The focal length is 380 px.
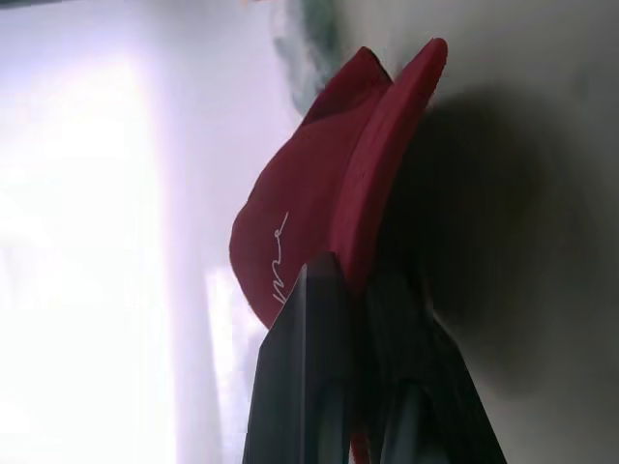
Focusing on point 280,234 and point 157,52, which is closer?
point 280,234

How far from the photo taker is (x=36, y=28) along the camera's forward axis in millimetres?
806

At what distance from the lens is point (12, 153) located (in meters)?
0.774

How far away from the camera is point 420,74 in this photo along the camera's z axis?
82 millimetres

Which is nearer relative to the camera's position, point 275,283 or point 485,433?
point 485,433

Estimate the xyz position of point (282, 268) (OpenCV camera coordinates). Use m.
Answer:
(-0.011, 0.015, 0.162)

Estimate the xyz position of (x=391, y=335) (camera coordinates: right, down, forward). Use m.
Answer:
(0.014, 0.018, 0.065)

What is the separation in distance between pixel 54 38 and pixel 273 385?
1016 mm

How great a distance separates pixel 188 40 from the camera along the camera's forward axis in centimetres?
78.3

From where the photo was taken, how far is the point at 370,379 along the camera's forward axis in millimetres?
66

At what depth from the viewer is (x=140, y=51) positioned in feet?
2.591

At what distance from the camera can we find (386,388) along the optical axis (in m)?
0.062

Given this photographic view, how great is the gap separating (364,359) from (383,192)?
32 mm

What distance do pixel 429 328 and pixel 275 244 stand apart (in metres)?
0.109

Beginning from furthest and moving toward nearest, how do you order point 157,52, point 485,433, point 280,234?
point 157,52 > point 280,234 > point 485,433

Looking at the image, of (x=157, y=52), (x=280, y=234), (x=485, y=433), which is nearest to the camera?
(x=485, y=433)

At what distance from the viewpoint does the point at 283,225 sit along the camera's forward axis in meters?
0.166

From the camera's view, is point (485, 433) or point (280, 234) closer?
point (485, 433)

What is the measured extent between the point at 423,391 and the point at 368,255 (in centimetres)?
2.7

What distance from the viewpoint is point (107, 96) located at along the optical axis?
0.780 meters

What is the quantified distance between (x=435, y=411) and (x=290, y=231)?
0.110 meters

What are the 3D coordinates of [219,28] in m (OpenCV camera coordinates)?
(-0.184, -0.418, 0.770)
